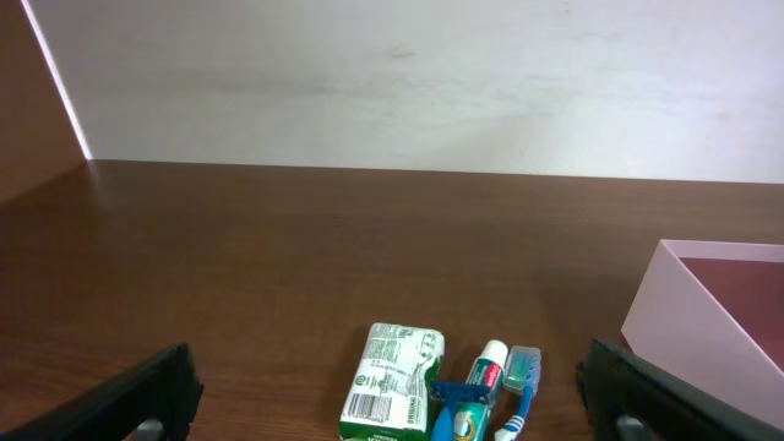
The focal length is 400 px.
Operator: What's the left-right separation from the fingertips to the toothbrush @ [523, 361]?
Robot: 96 mm right
Operator: After a 90 mm push forward along its pointing axis, is the end effector still shy of the toothbrush @ [523, 361]? (yes/no)
Robot: yes
Operator: Where does the toothbrush @ [523, 361] lie vertically with respect to the gripper's line of approach, according to the wrist camera?
Robot: 146 mm down
